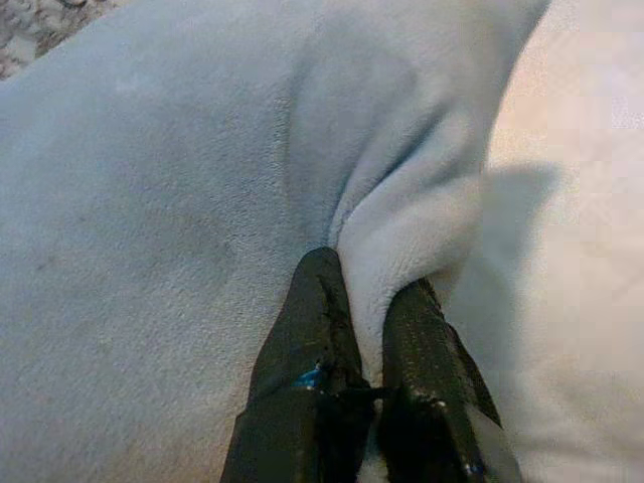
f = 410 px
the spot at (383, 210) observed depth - 91 mm
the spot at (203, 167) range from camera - 101 mm
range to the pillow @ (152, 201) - 98 mm
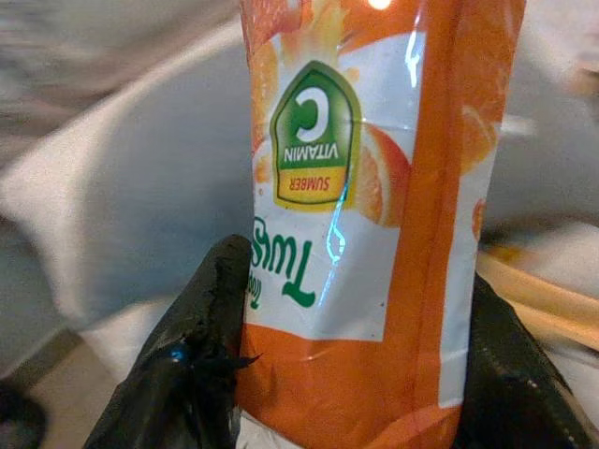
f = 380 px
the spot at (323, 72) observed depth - 61 mm
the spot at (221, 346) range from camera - 63 mm
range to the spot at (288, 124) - 65 mm
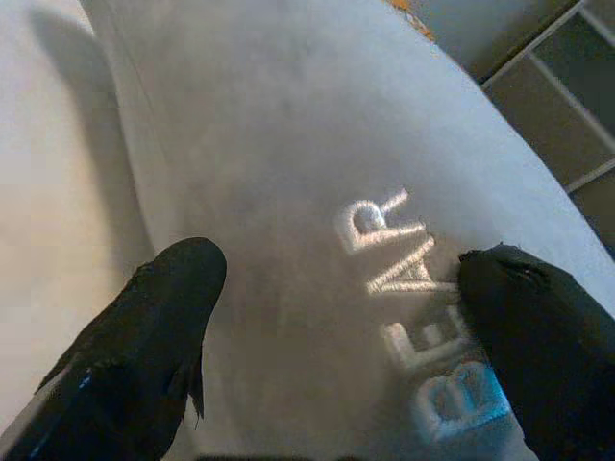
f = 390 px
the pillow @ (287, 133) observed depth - 136 mm
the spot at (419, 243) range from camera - 108 mm
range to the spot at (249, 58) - 156 mm
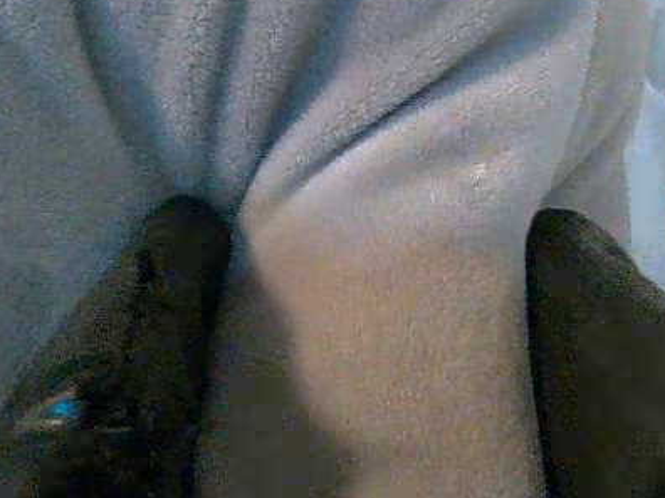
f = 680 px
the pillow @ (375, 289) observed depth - 80 mm
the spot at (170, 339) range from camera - 73 mm
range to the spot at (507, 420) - 77 mm
